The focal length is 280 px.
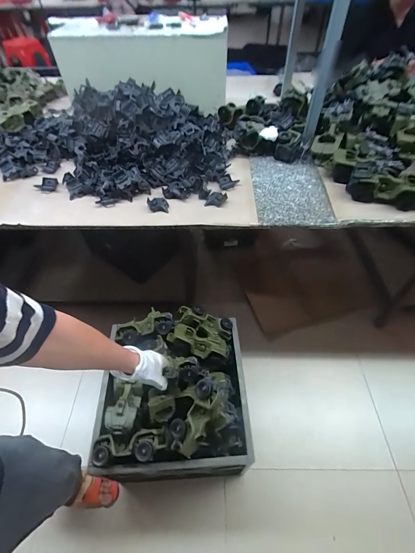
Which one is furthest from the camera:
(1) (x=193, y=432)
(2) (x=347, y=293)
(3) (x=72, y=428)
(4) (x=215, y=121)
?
(2) (x=347, y=293)

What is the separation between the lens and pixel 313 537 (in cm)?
85.8

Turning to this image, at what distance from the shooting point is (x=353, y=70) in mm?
962

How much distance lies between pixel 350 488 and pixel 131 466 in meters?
0.734

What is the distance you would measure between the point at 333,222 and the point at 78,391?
123.4 centimetres

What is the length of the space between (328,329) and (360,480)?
56.5 centimetres

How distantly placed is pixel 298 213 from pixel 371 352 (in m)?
0.857

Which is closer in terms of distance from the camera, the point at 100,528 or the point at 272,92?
the point at 100,528

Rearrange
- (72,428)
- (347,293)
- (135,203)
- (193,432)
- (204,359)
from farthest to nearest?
(347,293), (72,428), (204,359), (135,203), (193,432)

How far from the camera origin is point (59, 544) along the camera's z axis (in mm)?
825

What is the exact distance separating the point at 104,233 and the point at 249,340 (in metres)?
0.882

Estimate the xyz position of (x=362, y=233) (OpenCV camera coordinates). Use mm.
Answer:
(812, -225, 1473)

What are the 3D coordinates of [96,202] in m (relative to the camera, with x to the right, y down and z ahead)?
(-0.311, -0.207, 0.787)

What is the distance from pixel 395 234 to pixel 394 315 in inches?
16.10

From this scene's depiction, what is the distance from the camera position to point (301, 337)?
127.8 centimetres

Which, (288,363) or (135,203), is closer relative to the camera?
(135,203)

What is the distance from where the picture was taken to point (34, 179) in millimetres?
847

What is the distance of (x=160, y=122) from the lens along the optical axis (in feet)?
2.778

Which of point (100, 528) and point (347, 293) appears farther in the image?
point (347, 293)

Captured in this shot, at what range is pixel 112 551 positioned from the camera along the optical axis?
840 millimetres

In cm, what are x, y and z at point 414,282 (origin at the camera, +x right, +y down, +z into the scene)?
(90.1, 2.8, 122.3)

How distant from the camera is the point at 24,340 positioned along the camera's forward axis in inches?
12.39

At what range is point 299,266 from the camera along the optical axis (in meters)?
1.572
